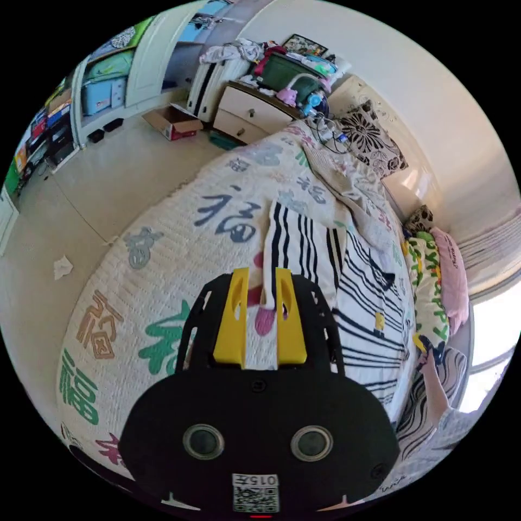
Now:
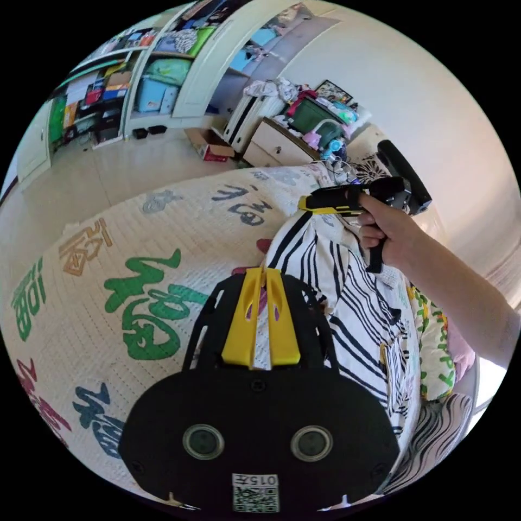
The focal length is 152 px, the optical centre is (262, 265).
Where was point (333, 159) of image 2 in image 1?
[314, 114]
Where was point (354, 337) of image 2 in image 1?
[351, 319]
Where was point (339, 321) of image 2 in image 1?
[338, 310]
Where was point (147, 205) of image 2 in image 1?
[132, 259]
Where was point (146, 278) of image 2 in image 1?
[170, 338]
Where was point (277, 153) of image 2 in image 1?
[250, 116]
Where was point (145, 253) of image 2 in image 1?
[158, 316]
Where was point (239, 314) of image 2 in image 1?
moved
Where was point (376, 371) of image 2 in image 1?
[371, 339]
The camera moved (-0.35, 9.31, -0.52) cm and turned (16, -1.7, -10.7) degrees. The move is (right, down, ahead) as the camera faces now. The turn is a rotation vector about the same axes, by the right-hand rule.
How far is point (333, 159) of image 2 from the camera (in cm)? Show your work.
Same point in image 1: (314, 114)
Lens distortion: too large to triangulate
Depth by eye: about 87.2 cm
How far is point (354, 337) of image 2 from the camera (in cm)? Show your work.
Same point in image 1: (351, 319)
Lens distortion: too large to triangulate
Depth by eye: about 24.1 cm
